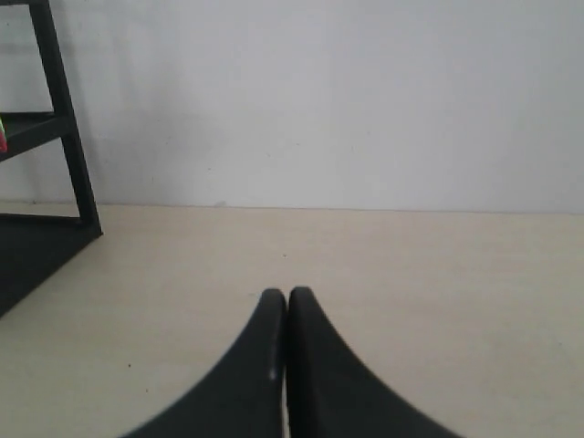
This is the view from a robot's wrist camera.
### Judge whether point (78, 199) lies more than 80 centimetres away from the camera.
no

### Say the depth of point (67, 278). (in centimetres) Tell me briefly.
Looking through the camera, point (67, 278) is about 55.8 centimetres away.

### Need the farther of point (139, 317) and point (108, 236) from the camera. Tell me briefly.
Measured from the camera, the farther of point (139, 317) and point (108, 236) is point (108, 236).

### Judging from the image, how far is point (318, 393) from point (372, 382)? (in centimetres) Tell me briefly.
Measured in 3D, the distance from point (318, 393) to point (372, 382) is 1.0 centimetres.

